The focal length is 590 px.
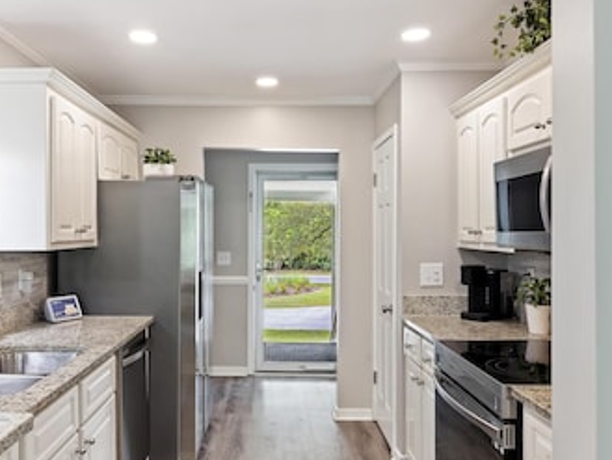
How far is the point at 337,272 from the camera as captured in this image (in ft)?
15.0

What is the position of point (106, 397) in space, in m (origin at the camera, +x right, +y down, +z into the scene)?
(-0.89, 0.75, 2.55)

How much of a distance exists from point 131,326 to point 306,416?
79.2 inches

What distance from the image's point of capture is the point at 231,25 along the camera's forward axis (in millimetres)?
2964

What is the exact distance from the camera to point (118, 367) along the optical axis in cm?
277

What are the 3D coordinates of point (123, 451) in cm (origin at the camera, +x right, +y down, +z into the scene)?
(-93, 112, 289)

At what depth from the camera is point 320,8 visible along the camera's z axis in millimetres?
2782

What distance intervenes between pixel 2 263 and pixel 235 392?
2.81m

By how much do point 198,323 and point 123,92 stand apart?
189 cm

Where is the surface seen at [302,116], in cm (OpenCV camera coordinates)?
(-4, -88, 460)

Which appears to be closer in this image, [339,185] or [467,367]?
[467,367]

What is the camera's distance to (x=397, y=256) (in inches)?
146

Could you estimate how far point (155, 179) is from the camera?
3.51 metres

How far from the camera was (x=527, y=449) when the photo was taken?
186cm

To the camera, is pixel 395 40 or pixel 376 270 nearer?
pixel 395 40

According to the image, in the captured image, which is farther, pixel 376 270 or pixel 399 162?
pixel 376 270

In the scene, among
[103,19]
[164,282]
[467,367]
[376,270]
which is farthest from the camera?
[376,270]

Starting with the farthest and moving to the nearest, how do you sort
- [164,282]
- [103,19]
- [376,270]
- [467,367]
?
[376,270] > [164,282] > [103,19] > [467,367]

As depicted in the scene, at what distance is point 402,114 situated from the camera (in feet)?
12.1

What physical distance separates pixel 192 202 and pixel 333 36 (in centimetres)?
126

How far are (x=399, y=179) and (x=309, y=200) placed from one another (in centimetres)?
235

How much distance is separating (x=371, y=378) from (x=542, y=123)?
259cm

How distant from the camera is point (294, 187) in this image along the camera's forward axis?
5932mm
